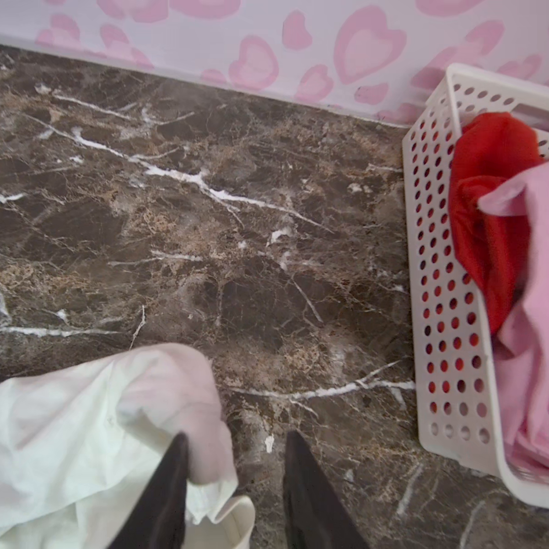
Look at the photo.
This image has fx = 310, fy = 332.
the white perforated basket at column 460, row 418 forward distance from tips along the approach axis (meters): 0.09
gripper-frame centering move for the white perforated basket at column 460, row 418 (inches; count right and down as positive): 6, 4
